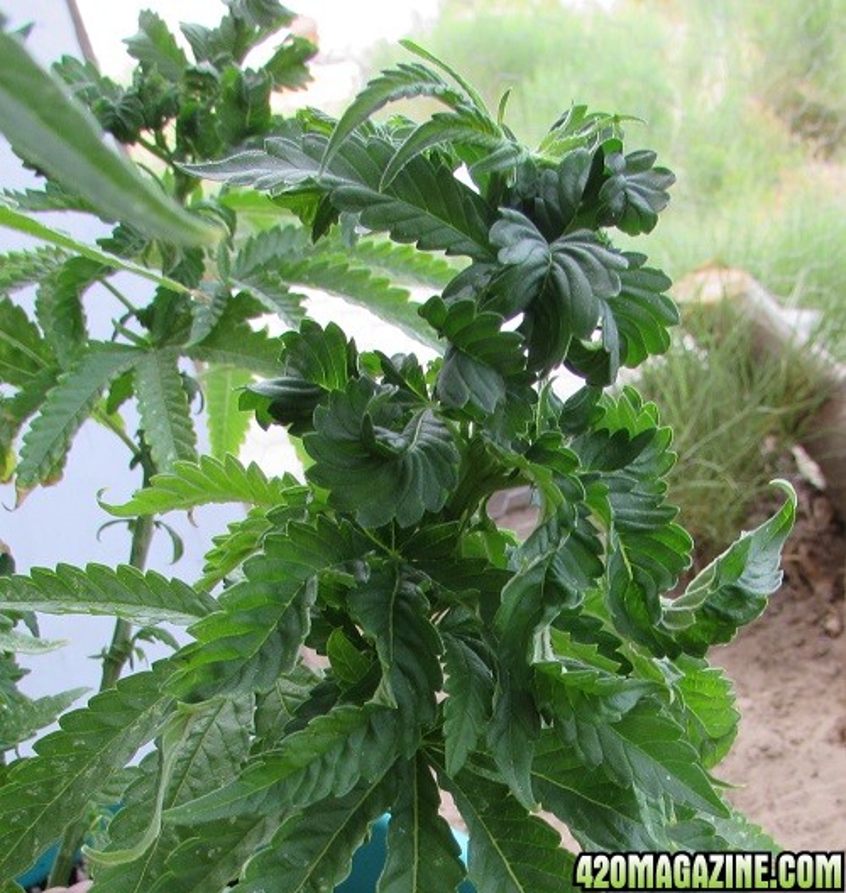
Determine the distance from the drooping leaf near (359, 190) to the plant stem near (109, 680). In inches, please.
15.5 inches
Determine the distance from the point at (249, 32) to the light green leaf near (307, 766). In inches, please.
16.1 inches
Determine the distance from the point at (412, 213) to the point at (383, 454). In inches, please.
3.8 inches
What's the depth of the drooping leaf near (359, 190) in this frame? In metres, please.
0.639 metres
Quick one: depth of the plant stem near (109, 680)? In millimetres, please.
919 millimetres
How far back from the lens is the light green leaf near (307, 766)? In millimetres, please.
661 millimetres
